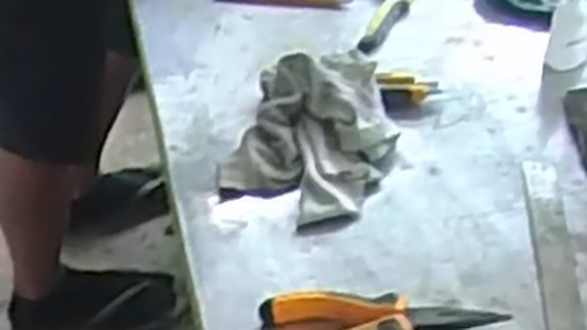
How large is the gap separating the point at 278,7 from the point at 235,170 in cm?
25.9

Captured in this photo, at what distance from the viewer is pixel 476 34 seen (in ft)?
3.27

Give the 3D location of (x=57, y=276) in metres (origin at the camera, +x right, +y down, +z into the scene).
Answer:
(-0.365, 0.174, 1.762)

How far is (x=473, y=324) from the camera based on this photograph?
0.72 m

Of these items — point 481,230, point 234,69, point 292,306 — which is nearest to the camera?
point 292,306

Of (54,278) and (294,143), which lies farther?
(54,278)

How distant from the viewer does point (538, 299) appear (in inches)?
29.88

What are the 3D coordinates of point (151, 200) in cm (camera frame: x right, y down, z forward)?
(-25.5, 6.5, 202.4)

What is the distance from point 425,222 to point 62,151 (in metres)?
0.69

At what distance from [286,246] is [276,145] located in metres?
0.10

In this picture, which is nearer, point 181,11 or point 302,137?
point 302,137

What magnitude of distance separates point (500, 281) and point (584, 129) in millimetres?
211

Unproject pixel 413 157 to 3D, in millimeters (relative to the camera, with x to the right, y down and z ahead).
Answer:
(96, -6, 875)

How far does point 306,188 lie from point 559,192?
0.20 metres

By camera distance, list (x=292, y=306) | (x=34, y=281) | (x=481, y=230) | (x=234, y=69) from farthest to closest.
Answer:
(x=34, y=281) → (x=234, y=69) → (x=481, y=230) → (x=292, y=306)

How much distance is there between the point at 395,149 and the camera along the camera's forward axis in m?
0.87

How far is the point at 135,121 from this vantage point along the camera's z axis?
207.9 cm

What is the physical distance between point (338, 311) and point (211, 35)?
382mm

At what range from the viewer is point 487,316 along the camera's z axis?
2.365 feet

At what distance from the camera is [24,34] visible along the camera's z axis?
4.226 feet

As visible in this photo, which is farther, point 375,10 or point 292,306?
point 375,10

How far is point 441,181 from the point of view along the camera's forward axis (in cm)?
85.0

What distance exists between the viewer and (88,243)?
182.6 cm
